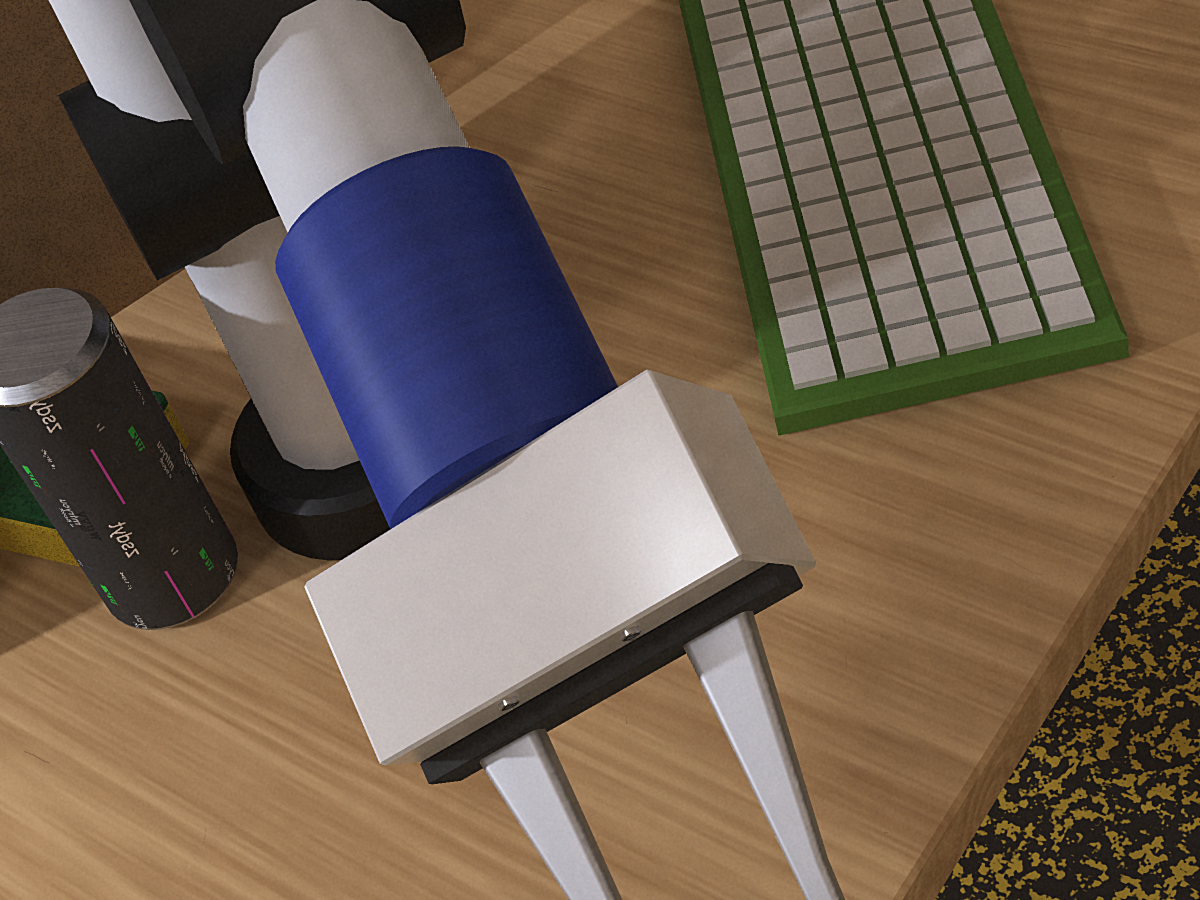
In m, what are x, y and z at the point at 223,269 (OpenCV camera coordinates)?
(-0.123, -0.059, 0.668)

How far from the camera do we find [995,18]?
862 millimetres

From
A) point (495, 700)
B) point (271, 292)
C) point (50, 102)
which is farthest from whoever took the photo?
point (50, 102)

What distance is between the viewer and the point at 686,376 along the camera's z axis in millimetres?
785

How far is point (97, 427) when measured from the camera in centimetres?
67.7

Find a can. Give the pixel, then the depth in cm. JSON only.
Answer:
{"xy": [107, 462], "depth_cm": 68.7}

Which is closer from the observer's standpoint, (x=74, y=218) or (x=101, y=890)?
(x=101, y=890)

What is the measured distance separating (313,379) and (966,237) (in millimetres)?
256

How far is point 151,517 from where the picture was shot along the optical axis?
0.712 metres

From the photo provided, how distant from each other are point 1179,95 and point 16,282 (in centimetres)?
48.1

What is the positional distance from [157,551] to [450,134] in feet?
0.906

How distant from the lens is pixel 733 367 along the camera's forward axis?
782 mm

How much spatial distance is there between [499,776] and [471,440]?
81 mm

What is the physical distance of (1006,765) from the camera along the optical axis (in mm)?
668

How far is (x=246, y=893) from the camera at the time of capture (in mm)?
675

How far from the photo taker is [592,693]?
468 mm

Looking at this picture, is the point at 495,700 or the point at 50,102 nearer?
the point at 495,700

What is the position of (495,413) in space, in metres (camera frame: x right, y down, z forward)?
(-0.024, -0.008, 0.460)
